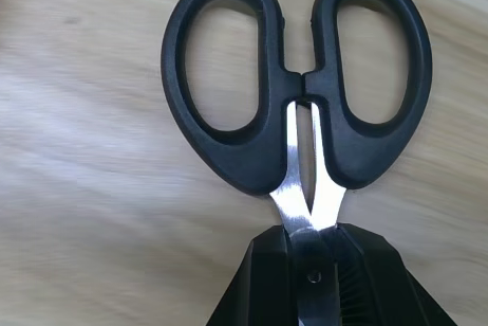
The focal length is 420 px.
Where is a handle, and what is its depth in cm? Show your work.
Pixel: (248, 156)
Edge pixels: (169, 103), (286, 69)
Apparent size = √((286 - 169)² + (103 - 69)²) = 122 px
Physical size ≈ 3.0 cm
Depth = focal length · physical size / apparent size = 420 · 3.0 / 122 = 10.3 cm
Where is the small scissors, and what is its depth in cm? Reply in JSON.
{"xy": [318, 271], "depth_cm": 9.7}
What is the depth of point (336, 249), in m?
0.100
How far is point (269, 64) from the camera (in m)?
0.105
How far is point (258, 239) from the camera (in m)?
0.094
